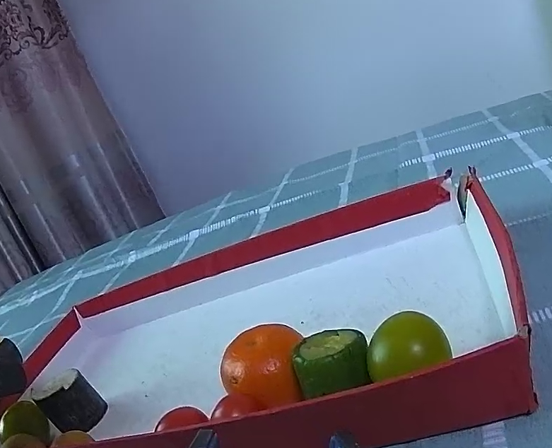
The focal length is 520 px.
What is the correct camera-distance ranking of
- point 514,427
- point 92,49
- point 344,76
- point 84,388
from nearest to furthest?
point 514,427, point 84,388, point 344,76, point 92,49

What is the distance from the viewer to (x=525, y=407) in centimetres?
16.7

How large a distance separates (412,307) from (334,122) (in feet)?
3.236

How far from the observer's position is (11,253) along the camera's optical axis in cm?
110.4

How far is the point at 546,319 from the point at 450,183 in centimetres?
13.5

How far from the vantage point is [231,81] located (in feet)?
4.200

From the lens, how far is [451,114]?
108.4cm

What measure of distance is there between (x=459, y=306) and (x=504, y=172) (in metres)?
0.204

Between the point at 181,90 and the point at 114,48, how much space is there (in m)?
0.247

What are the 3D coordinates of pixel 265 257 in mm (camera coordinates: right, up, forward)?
(-7, -23, 372)

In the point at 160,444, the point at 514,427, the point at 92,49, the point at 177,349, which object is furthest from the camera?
the point at 92,49

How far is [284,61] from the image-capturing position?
47.22 inches

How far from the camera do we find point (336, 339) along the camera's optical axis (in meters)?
0.217

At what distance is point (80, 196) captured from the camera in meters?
1.381

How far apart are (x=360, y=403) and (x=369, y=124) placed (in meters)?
1.060

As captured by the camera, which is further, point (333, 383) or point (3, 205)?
point (3, 205)

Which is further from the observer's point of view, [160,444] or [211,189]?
[211,189]

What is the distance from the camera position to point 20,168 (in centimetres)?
116.3

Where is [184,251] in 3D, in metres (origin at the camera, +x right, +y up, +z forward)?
(-0.098, -0.028, 0.566)

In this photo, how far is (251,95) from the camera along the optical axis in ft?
4.180

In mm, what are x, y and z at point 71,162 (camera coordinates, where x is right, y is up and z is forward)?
(-555, 184, 1371)

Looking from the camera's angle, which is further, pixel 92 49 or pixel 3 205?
pixel 92 49

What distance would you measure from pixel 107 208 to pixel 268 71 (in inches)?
22.90
